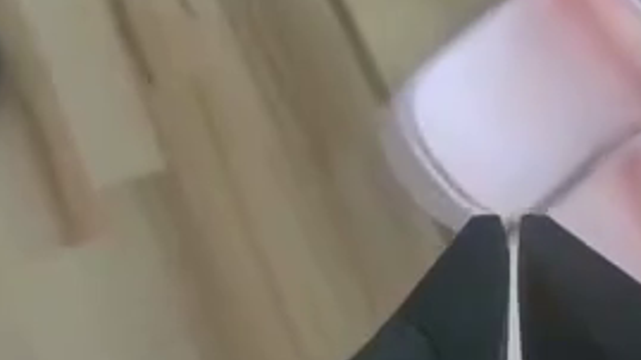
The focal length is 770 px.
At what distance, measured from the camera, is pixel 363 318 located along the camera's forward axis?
46.4cm

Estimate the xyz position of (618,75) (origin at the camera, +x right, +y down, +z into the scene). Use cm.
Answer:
(15.1, -5.3, 37.2)

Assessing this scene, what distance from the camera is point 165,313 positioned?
42.1 cm

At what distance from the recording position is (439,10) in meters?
0.38

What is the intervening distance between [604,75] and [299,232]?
0.652ft

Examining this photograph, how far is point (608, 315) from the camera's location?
71mm

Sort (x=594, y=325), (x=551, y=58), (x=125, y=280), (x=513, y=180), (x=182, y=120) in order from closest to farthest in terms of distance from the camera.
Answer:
(x=594, y=325), (x=513, y=180), (x=551, y=58), (x=125, y=280), (x=182, y=120)

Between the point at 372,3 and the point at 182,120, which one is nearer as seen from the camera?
the point at 372,3

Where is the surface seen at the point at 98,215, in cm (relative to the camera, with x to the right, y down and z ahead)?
(-11.1, 1.7, 42.5)

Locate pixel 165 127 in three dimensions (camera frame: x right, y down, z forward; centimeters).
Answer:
(-8.5, -3.1, 45.7)

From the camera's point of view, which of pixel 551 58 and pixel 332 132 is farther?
pixel 332 132

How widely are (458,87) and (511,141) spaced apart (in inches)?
1.33

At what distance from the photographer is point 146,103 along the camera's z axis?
45.8cm

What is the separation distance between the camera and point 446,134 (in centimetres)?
32.1

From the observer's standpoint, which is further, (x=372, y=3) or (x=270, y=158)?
(x=270, y=158)

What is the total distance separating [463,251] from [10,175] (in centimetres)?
36.6

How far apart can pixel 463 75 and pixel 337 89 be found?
187mm

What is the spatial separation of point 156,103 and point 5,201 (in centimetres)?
9.4

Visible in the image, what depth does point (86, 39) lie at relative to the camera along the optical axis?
17.97 inches

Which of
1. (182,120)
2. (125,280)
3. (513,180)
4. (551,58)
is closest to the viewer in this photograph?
(513,180)

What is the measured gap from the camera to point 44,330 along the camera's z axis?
15.63 inches

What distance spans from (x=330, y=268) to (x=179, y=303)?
0.291ft

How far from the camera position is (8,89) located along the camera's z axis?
430 mm
